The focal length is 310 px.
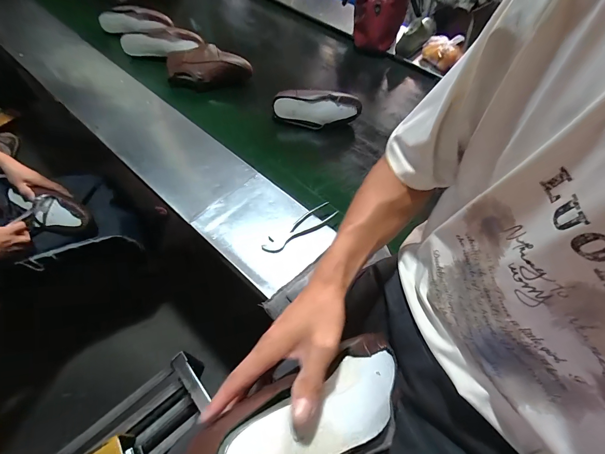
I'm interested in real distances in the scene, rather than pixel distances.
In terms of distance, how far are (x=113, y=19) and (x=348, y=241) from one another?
4.375 feet

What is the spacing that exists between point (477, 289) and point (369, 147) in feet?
2.083

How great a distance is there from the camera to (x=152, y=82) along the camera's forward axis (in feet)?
3.775

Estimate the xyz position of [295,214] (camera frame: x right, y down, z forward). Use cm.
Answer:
(-1.7, -2.9, 73.1)

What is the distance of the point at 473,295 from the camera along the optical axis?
309 millimetres

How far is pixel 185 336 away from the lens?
4.251 feet

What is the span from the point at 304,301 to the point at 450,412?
225mm

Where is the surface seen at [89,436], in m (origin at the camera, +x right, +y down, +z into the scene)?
(-0.603, 0.593, 0.871)

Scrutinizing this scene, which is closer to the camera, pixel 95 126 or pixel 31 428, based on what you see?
pixel 95 126

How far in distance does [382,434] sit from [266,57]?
4.434ft

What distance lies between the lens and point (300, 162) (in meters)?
0.855

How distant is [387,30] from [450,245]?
3.781 ft

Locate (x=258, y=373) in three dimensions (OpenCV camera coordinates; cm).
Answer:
(-4.1, 13.7, 28.8)

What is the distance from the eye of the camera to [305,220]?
725 mm

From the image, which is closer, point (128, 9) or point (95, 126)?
point (95, 126)

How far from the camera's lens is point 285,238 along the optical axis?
2.291 feet

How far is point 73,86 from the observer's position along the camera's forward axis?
145.0 cm

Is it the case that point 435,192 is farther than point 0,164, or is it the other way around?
point 0,164

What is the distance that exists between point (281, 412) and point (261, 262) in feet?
1.377

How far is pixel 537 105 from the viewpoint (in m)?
0.238

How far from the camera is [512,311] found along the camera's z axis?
0.265m

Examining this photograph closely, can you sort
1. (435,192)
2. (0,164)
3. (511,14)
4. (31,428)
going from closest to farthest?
(511,14)
(435,192)
(0,164)
(31,428)

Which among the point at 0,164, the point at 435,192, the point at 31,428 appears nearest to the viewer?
the point at 435,192
